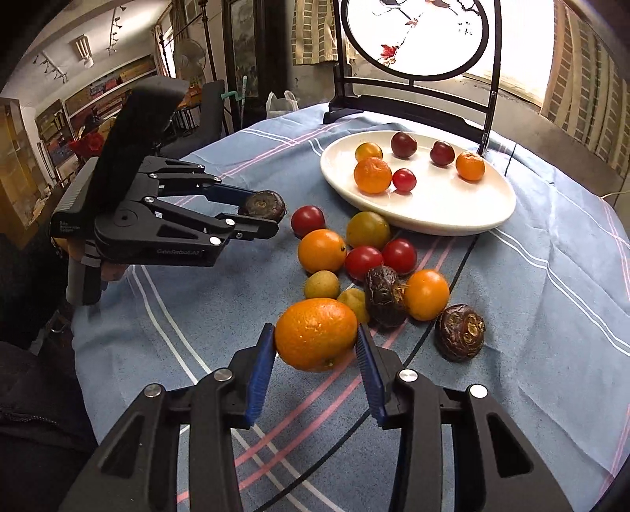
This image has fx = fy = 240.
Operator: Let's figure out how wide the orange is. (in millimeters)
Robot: 38
